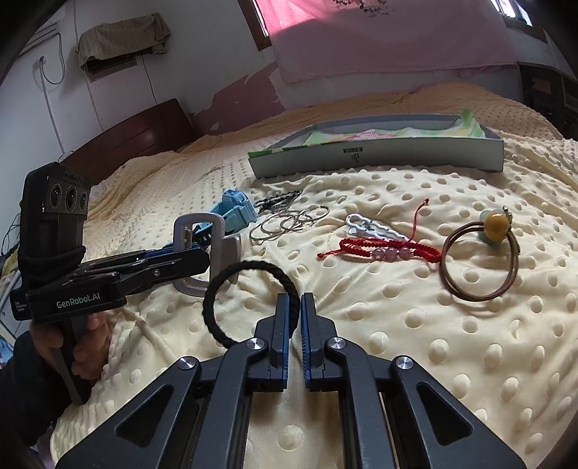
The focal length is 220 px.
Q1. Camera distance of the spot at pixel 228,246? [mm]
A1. 155 millimeters

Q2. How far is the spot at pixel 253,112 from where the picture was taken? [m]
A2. 1.317 meters

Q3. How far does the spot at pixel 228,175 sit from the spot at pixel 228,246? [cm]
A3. 30.0 centimeters

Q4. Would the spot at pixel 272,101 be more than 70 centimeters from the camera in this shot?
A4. Yes

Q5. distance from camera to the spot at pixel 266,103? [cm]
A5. 123.6 centimeters

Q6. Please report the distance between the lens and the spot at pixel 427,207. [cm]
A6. 13.9 centimeters

